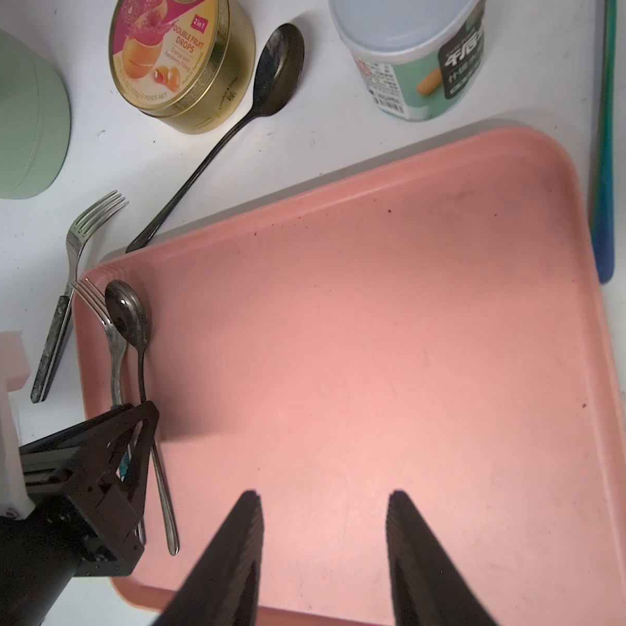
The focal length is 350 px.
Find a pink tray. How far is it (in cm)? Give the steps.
Location: (378, 350)
Edges: (163, 453), (614, 370)
Size in pixels = √((614 - 163)² + (453 - 370)²) = 459 px
Physical size ≈ 30.8 cm
Distance = focal length × physical size / size in pixels = 350 × 30.8 / 459 = 23.5 cm
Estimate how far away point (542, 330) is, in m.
0.187
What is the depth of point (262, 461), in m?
0.253
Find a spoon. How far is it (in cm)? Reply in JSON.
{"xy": [280, 61], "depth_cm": 22.1}
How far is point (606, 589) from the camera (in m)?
0.178
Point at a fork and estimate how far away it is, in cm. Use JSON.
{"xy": [103, 209], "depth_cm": 30.6}
